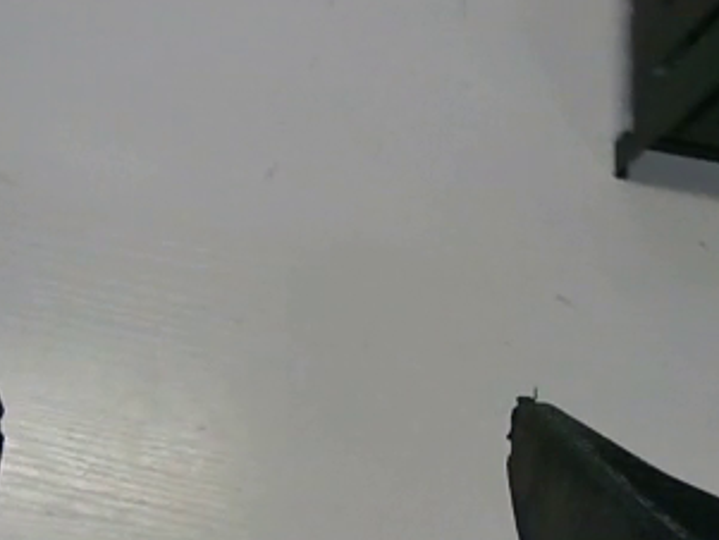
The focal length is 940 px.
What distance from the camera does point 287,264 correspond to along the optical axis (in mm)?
408

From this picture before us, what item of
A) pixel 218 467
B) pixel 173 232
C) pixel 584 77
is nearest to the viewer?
pixel 218 467

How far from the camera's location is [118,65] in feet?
1.386

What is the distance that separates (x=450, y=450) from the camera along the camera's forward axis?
15.56 inches

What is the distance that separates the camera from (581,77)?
467 mm

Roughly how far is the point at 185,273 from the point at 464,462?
5.60 inches

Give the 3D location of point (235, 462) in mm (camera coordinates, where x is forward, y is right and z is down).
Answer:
(376, -51, 78)

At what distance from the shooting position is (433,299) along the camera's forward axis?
0.415 metres

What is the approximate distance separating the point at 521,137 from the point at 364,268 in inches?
4.04

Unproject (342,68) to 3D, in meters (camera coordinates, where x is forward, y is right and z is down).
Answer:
(0.444, -0.009, -0.094)

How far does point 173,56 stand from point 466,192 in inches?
5.83

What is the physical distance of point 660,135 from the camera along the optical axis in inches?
16.19

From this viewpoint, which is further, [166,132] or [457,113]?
[457,113]

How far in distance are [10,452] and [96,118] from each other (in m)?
0.151

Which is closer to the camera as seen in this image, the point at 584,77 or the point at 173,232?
the point at 173,232

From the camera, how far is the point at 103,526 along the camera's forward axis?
0.358 meters

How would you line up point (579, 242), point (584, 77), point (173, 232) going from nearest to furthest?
point (173, 232) → point (579, 242) → point (584, 77)

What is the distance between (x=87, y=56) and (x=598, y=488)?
370mm

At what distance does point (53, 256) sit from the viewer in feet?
1.275

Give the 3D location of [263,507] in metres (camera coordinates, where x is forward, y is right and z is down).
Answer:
(0.373, -0.039, 0.096)

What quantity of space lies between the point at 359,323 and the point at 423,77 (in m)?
0.126

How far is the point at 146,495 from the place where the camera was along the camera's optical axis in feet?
1.198
